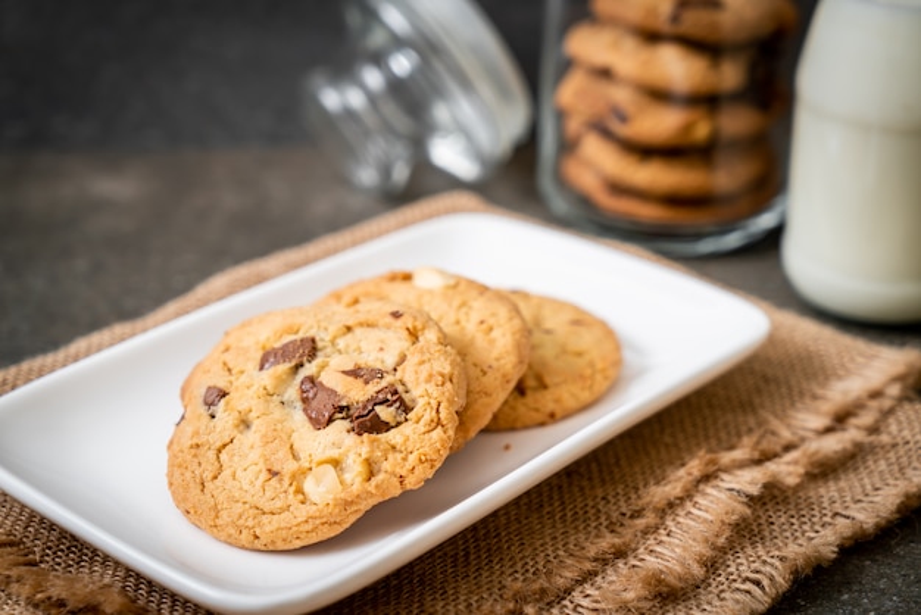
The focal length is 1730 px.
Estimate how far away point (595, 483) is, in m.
0.438
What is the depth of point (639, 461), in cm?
44.8
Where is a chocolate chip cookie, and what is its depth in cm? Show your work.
Pixel: (314, 421)
Edge pixels: (172, 495), (452, 347)
Apparent size = √((452 − 172)² + (495 − 347)²) = 317 px
True size ≈ 7.3 cm
Distance = focal length × true size ÷ apparent size = 1730 × 7.3 ÷ 317 = 39.8 cm
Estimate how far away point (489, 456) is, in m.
0.426
